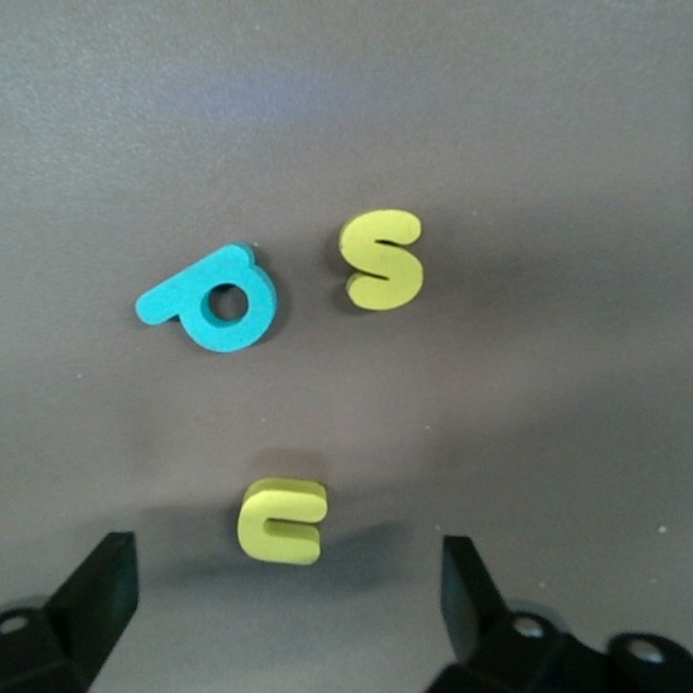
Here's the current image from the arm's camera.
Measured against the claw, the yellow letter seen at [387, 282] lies right.
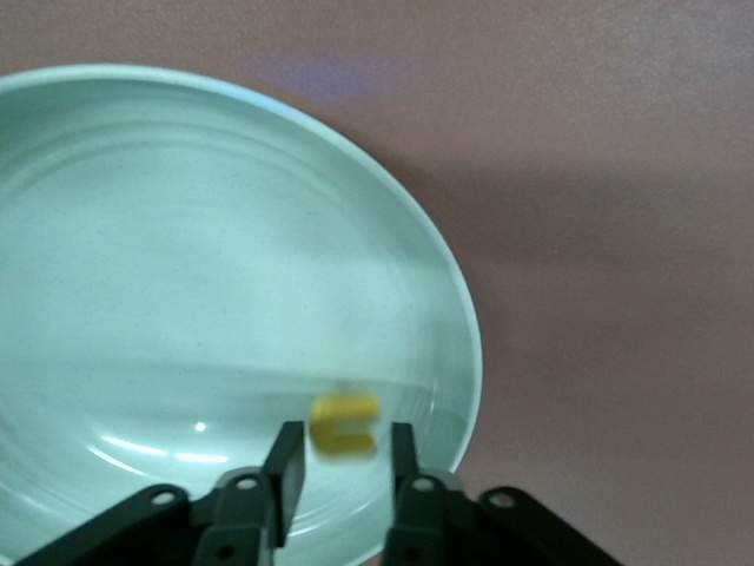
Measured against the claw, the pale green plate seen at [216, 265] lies left.
